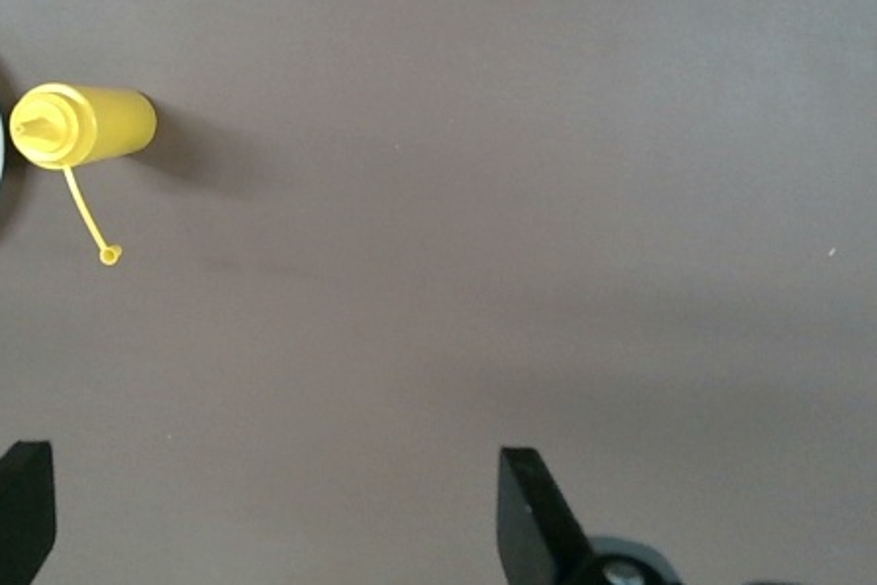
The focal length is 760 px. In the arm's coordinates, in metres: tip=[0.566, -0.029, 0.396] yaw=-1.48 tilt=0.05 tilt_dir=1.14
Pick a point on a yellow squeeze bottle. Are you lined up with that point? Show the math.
Yellow squeeze bottle: pixel (63, 126)
Going straight down, the gripper lands at: (336, 219)
Error right in the picture ~ -0.149 m
Error up in the picture ~ 0.072 m
Picture right, in the arm's axes = (cos(yaw), sin(yaw)) = (cos(-1.48), sin(-1.48)) = (0.091, -0.996)
Picture up, in the arm's axes = (-sin(yaw), cos(yaw)) = (0.996, 0.091)
Move = error right * picture right + error up * picture up = -0.149 * (0.091, -0.996) + 0.072 * (0.996, 0.091) = (0.058, 0.155) m
Target = tip + move = (0.566, -0.029) + (0.058, 0.155) = (0.624, 0.126) m
Distance to move = sqrt(0.058**2 + 0.155**2) = 0.165 m
Lined up (within 0.02 m)? 0.165 >= 0.02, so no
